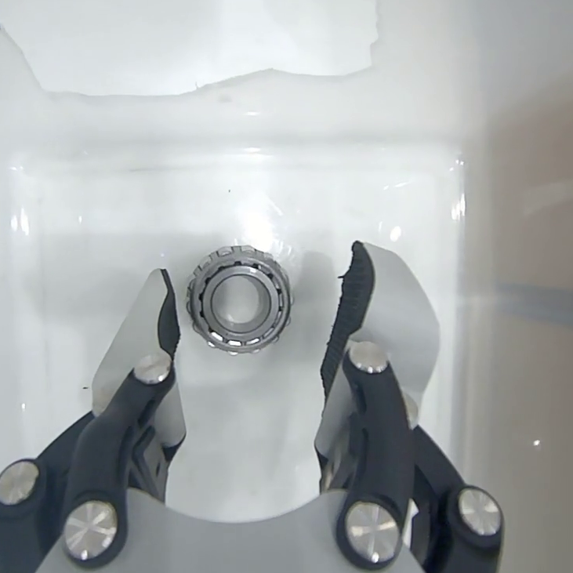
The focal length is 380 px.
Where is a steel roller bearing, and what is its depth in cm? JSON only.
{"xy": [238, 289], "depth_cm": 13.2}
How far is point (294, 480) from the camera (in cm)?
14.7
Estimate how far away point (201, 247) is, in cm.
13.9
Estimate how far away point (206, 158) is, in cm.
13.7
